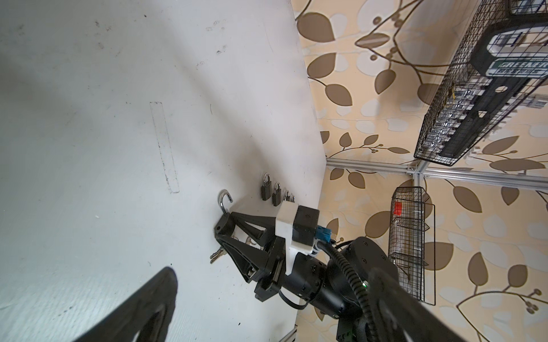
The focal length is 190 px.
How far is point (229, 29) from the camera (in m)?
0.259
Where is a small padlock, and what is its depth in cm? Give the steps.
Position in the image: (267, 184)
Endpoints: (266, 173), (266, 200)
Size in the image = 200 - 173 = 27 px
Physical size ~ 5.3 cm
Distance from the camera = focal length * physical size / size in the image = 190 * 5.3 / 27 = 37.3 cm
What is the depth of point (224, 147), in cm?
27.7
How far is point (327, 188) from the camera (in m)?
1.008
